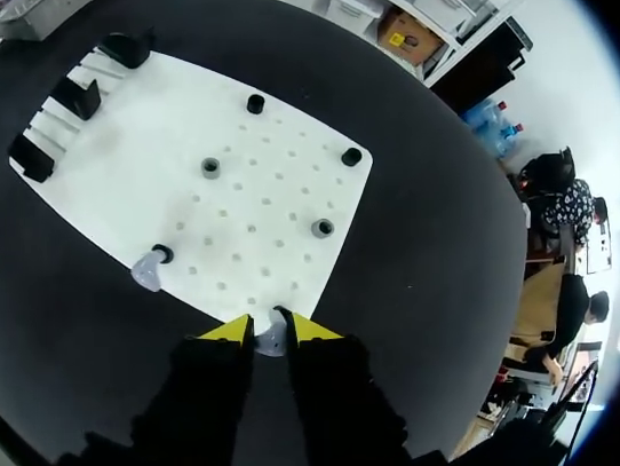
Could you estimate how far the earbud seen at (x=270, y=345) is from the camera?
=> The camera is 4.0in from the earbud seen at (x=270, y=345).
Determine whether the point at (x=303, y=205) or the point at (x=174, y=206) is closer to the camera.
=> Closer: the point at (x=174, y=206)
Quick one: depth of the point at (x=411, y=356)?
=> Roughly 7.2in from the viewpoint.
